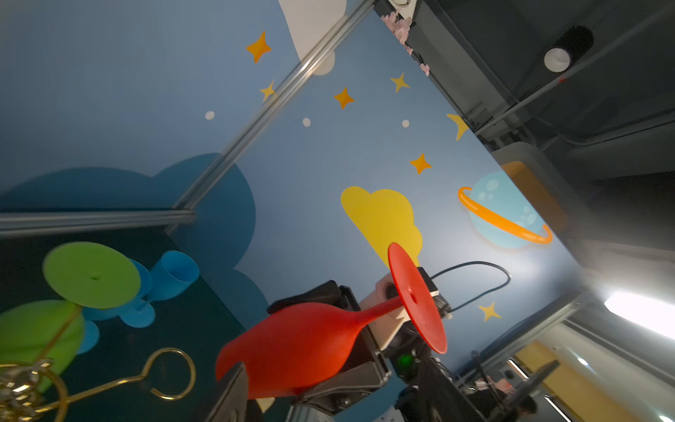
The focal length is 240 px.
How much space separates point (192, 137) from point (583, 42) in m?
2.06

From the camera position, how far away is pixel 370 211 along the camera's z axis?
2.504 feet

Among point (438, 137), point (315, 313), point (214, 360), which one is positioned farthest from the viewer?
point (438, 137)

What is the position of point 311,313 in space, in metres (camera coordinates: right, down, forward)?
(-0.015, 0.053, 0.170)

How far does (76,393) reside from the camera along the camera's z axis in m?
0.40

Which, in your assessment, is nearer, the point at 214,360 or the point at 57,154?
the point at 57,154

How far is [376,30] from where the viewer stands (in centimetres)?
69.9

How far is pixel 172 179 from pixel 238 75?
34.1 cm

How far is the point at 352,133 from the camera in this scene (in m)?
0.74

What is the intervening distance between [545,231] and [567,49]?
137.2cm

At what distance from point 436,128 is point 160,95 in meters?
0.70

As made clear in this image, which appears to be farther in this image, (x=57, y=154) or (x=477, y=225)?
(x=477, y=225)

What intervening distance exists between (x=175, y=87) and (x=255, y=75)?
20.1 centimetres

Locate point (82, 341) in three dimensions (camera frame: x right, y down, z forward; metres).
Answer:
(-0.290, 0.114, 0.274)

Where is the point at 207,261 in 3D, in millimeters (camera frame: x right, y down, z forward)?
(-443, 90, 845)

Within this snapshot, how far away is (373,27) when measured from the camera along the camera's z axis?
69.9cm

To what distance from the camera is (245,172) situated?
79.3 centimetres

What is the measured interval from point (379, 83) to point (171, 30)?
1.745ft

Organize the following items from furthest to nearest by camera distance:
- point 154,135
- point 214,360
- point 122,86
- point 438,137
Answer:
point 438,137
point 214,360
point 154,135
point 122,86

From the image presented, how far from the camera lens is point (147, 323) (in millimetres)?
559

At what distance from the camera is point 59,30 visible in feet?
1.01

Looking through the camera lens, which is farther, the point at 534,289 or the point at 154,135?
the point at 534,289

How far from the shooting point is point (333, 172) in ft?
2.50
